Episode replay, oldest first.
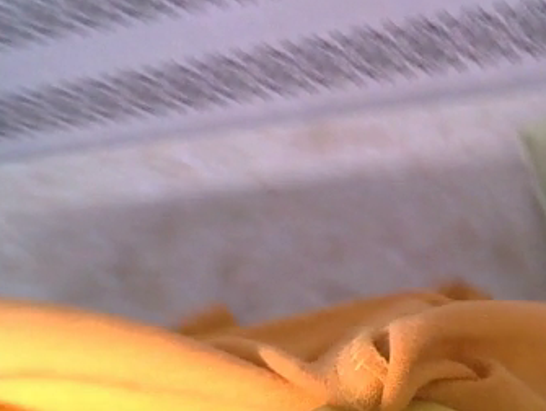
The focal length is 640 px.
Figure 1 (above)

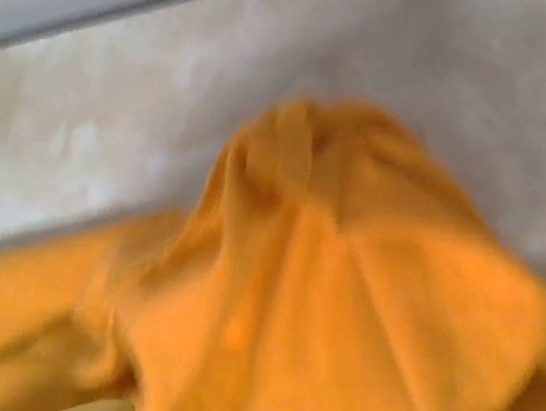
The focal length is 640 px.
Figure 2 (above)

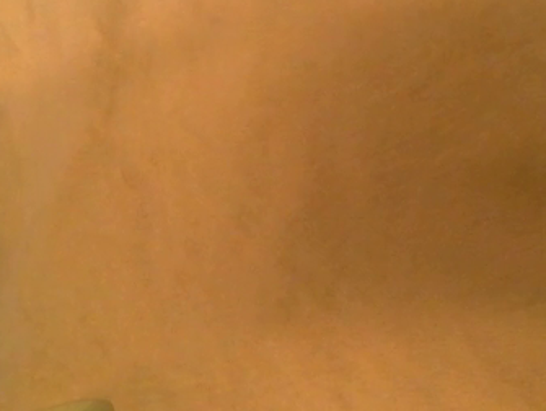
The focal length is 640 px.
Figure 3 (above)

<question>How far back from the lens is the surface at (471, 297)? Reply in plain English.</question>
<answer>Depth: 16.1 centimetres.</answer>
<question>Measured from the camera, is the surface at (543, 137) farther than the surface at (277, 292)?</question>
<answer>nope</answer>
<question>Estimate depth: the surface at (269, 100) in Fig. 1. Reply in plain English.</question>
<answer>Depth: 79.0 centimetres.</answer>
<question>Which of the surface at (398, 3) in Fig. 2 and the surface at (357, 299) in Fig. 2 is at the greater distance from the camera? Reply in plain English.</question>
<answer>Farther: the surface at (398, 3) in Fig. 2</answer>
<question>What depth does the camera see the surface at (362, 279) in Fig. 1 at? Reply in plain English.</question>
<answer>Roughly 60.8 centimetres from the viewpoint.</answer>
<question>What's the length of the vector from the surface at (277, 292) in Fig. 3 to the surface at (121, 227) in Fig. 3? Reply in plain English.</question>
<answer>Roughly 5.9 centimetres in a straight line.</answer>
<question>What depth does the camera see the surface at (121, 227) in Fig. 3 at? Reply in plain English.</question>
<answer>The surface at (121, 227) in Fig. 3 sits about 21.3 centimetres away.</answer>
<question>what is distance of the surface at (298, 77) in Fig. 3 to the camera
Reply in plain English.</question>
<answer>It's roughly 18.8 centimetres from the lens.</answer>
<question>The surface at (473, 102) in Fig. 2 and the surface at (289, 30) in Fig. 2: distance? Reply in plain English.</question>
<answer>I get 8.2 centimetres.</answer>
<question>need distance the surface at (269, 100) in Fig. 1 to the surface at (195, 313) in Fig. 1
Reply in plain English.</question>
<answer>Estimated: 28.2 centimetres.</answer>
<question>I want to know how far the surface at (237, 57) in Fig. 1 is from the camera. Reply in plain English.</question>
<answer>75.2 centimetres, roughly.</answer>
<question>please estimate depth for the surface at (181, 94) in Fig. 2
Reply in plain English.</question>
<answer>I'd say 27.8 centimetres.</answer>
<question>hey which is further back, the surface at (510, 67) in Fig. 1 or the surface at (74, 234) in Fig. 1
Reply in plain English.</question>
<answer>I think the surface at (74, 234) in Fig. 1.</answer>
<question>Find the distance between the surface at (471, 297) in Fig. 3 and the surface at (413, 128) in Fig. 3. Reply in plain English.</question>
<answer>Estimated: 4.8 centimetres.</answer>
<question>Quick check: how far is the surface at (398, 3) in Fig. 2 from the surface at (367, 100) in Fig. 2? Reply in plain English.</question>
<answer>Estimated: 4.1 centimetres.</answer>
